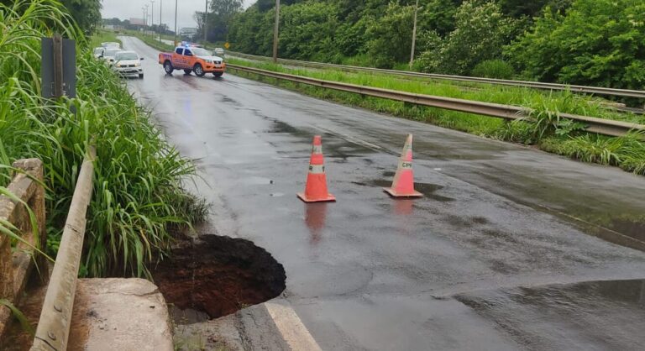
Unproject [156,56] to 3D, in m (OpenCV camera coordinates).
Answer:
(-21.16, -15.16, 73.44)

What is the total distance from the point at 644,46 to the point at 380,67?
2967cm

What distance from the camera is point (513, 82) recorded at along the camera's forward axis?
29891 mm

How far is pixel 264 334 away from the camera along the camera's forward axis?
12.4ft

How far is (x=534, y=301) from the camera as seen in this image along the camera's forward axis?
4.36m

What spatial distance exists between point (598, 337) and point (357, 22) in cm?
6523

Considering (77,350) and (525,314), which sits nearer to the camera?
(77,350)

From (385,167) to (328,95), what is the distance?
50.3 feet

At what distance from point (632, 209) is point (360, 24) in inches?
2348

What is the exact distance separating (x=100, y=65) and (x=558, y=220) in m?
7.19

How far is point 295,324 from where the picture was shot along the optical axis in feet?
12.8

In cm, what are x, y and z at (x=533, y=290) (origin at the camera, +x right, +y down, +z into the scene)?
(167, 91, 455)

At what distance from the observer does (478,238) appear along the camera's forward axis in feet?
19.3

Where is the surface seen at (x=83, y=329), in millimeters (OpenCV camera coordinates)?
(-1295, 836, 3121)

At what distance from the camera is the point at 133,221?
5051 mm

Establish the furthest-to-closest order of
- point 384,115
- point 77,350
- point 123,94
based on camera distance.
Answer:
point 384,115
point 123,94
point 77,350

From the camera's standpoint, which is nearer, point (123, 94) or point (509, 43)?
point (123, 94)

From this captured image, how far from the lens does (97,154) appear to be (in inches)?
210

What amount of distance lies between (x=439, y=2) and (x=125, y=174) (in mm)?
52160

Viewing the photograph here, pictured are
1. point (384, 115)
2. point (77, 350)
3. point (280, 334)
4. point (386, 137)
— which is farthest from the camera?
point (384, 115)

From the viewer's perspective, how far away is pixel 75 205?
3.36 metres

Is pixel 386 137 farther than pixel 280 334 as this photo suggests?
Yes

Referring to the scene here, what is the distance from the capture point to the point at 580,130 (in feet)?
39.2
